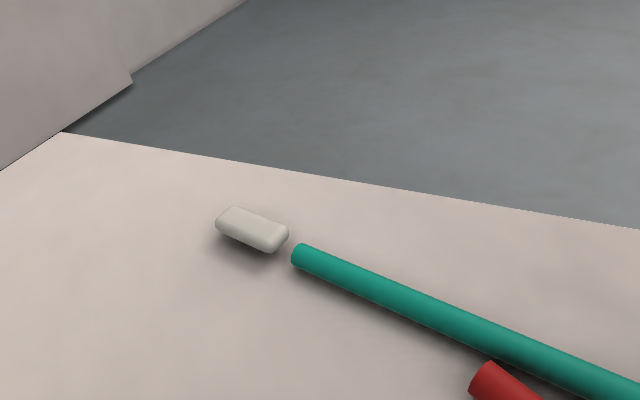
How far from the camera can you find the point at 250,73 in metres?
2.240

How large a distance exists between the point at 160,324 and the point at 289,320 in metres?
0.051

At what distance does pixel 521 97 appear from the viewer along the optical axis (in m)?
1.703

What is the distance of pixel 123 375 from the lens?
15.8 centimetres

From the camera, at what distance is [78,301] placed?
18.8cm

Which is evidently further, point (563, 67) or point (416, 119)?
point (563, 67)

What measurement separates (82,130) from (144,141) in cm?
38.4

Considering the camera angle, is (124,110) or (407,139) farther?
(124,110)

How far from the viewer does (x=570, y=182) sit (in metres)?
1.308

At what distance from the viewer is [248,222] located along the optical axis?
0.191 meters

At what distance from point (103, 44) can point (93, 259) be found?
2.256 metres

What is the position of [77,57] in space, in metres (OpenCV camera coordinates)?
(-1.089, -0.640, 2.017)

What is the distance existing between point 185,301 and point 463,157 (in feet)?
4.611

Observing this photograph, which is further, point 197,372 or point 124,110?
point 124,110

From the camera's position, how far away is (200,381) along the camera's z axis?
152 mm

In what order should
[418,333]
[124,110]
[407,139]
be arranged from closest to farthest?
[418,333]
[407,139]
[124,110]

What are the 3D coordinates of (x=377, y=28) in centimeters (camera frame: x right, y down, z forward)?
(31.5, -93.8, 245.9)

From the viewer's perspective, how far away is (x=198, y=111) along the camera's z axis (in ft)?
6.568

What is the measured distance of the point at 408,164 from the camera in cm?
148.5

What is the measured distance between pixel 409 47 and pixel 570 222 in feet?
7.168

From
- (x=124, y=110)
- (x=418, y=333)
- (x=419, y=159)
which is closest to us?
(x=418, y=333)

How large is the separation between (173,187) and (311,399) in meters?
0.144

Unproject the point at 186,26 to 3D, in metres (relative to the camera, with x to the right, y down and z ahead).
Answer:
(-0.821, -1.067, 2.765)
